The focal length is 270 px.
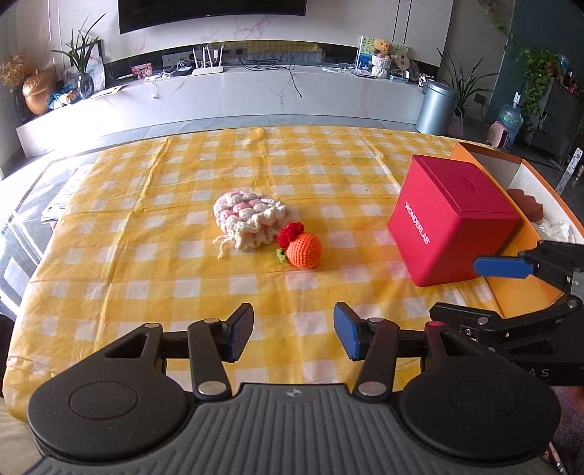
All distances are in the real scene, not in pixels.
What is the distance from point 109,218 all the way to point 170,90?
140.9 centimetres

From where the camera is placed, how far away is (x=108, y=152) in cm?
48.8

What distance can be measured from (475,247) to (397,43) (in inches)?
78.37

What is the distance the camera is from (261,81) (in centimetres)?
142.8

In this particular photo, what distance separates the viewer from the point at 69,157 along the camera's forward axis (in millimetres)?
1250

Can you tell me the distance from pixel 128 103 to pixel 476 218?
1841 millimetres

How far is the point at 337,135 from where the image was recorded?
22.13 inches

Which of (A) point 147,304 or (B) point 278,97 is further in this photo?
(B) point 278,97

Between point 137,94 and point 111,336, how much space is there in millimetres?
1659

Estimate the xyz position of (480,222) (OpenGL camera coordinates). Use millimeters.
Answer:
(192, 22, -232)

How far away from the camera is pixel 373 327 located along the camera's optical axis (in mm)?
110

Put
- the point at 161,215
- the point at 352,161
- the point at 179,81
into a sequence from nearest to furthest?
the point at 161,215 → the point at 352,161 → the point at 179,81

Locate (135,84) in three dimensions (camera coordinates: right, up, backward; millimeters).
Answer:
(-994, 1003, -1281)

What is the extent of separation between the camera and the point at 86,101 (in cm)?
118.9

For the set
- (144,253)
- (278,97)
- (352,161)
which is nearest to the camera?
(144,253)

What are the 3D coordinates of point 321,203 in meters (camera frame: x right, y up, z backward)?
(0.040, 0.059, -0.394)

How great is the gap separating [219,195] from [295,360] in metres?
0.265

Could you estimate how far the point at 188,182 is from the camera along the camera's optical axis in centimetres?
41.5

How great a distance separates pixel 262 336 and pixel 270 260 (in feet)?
0.316

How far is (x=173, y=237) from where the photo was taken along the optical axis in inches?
13.05

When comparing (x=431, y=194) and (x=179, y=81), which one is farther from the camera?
(x=179, y=81)

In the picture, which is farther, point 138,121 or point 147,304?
point 138,121

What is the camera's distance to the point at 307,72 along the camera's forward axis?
1.437 meters
